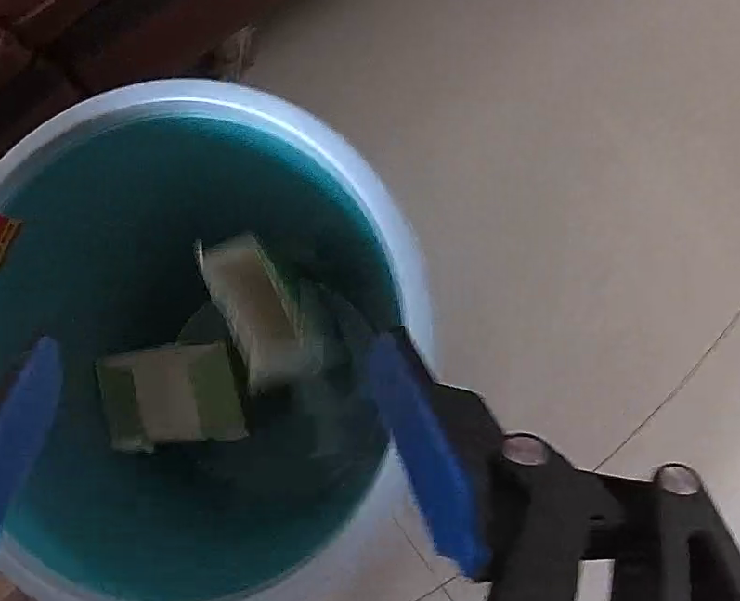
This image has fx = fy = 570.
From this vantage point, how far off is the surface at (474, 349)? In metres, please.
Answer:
0.62 metres
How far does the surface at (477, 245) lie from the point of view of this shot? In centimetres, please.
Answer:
64 centimetres
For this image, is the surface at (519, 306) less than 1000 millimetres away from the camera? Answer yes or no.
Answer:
yes
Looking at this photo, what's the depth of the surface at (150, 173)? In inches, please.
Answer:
10 inches
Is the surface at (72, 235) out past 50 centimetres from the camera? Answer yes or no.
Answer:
no
